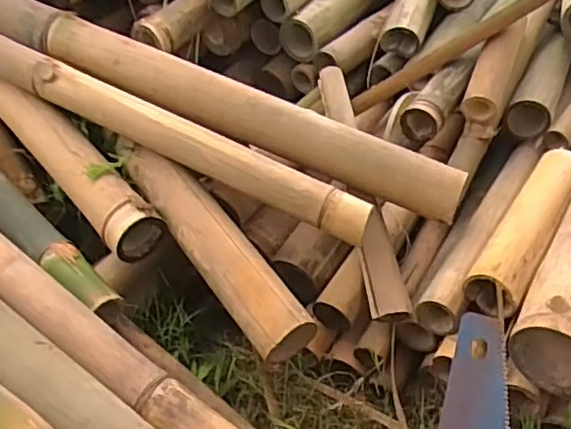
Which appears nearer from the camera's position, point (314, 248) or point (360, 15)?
point (314, 248)

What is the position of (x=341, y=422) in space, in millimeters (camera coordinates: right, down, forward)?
(64, 239, 706)

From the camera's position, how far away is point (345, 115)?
84.1 centimetres

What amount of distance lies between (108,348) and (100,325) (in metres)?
0.031

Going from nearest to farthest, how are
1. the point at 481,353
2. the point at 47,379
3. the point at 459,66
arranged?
the point at 481,353
the point at 47,379
the point at 459,66

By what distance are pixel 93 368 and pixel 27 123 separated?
35.4cm

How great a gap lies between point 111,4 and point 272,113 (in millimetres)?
453

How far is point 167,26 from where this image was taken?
865mm

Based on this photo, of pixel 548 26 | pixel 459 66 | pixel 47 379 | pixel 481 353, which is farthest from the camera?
pixel 548 26

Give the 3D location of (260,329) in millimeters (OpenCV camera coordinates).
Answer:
(-24, 116, 628)

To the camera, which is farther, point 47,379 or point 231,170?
point 231,170

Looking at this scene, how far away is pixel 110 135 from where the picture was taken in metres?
0.825

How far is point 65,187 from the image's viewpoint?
76.4 centimetres

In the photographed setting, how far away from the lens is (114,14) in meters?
1.060

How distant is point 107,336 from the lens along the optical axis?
63.7cm

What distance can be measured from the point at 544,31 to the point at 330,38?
0.330m

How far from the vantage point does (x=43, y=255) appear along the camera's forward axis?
0.718 m

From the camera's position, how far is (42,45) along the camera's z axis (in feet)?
2.683

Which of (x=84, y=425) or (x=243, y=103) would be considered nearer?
(x=84, y=425)

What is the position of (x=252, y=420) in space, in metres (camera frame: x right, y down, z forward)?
(-0.038, 0.241, 0.726)

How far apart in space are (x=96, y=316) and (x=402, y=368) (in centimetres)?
35.3

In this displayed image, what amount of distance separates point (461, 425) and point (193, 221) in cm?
36.5

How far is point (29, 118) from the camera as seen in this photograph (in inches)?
31.30
